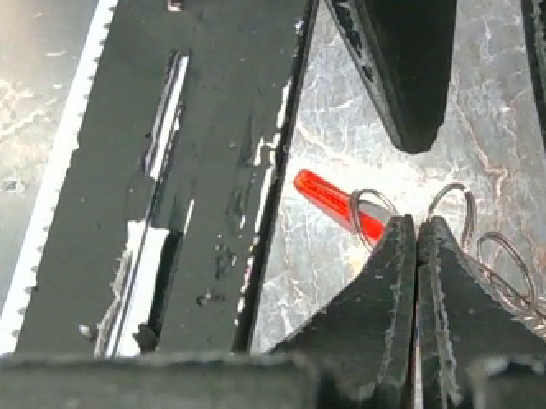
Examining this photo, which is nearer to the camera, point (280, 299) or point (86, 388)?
point (86, 388)

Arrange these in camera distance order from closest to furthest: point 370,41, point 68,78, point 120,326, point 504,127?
point 370,41, point 504,127, point 120,326, point 68,78

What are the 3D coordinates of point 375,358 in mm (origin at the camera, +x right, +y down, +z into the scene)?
(11, 17, 77)

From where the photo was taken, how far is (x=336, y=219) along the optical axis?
36.0 cm

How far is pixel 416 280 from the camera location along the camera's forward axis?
0.109 m

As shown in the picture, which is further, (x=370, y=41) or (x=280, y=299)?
(x=280, y=299)

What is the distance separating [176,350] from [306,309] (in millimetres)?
67

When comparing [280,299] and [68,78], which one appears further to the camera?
[68,78]

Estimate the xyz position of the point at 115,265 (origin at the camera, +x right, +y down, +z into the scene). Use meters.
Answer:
(-0.077, 0.030, 0.390)

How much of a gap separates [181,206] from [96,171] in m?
0.054

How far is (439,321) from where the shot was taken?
0.295 ft

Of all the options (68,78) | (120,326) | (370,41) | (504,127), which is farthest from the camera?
(68,78)

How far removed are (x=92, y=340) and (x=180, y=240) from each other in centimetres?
6.3

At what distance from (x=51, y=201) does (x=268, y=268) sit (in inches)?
5.04

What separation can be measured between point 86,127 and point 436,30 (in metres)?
0.314

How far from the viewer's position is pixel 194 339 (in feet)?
1.209

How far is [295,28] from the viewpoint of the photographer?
1.291 ft

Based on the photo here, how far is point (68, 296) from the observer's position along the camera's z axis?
39.5 centimetres

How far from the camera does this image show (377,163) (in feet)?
1.182

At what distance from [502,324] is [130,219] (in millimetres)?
324

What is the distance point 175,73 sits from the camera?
0.407 metres

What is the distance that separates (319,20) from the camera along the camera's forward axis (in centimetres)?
39.1

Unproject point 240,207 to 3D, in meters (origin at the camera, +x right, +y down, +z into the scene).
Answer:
(-0.014, 0.001, 0.378)
